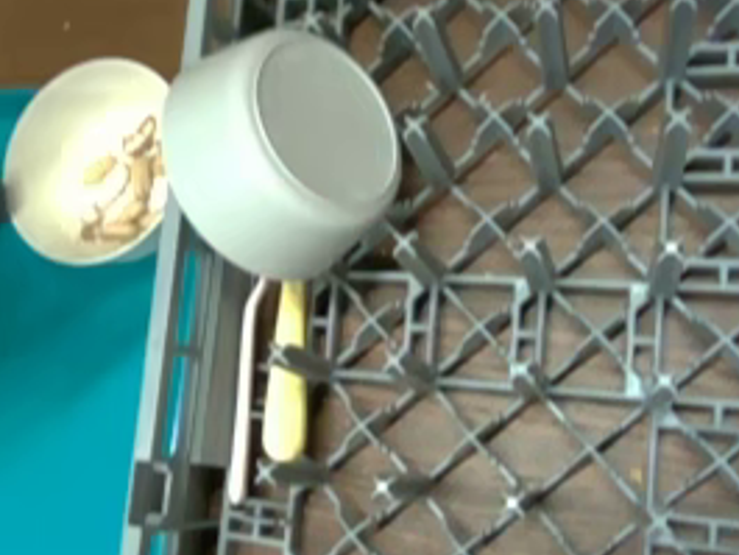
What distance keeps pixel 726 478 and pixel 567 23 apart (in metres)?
0.232

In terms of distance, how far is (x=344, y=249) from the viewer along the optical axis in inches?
16.02

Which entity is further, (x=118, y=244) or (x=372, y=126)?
(x=118, y=244)

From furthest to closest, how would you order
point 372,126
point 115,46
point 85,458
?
point 115,46
point 85,458
point 372,126

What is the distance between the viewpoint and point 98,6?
578 millimetres

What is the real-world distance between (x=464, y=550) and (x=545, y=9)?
10.08 inches

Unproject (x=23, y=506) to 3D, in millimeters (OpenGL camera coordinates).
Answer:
(-204, -135, -506)

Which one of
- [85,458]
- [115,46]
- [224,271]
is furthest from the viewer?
[115,46]

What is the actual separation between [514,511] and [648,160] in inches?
6.98

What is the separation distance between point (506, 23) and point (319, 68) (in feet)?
0.420

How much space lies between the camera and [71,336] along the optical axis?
0.524 m

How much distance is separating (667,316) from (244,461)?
0.693ft

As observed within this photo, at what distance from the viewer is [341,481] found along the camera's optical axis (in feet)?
1.506

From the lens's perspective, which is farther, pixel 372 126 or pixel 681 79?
pixel 681 79

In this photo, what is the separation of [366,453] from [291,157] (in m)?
0.164

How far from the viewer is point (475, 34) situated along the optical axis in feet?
1.617

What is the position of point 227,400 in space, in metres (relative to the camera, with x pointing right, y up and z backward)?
(-0.072, -0.062, -0.447)

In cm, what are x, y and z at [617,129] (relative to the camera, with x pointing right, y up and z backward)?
(11.6, 7.0, -46.0)

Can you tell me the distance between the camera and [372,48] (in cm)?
50.6

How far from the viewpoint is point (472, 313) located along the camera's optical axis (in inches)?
18.21

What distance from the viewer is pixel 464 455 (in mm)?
450

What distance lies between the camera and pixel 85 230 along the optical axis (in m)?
0.526
